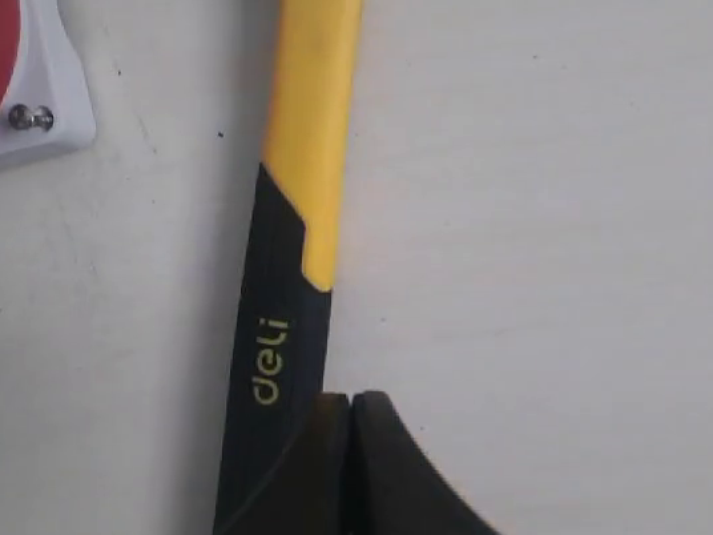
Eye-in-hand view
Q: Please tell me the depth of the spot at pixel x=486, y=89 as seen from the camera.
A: 204 mm
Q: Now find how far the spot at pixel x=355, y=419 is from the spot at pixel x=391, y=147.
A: 125 mm
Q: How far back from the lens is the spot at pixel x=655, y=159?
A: 198 mm
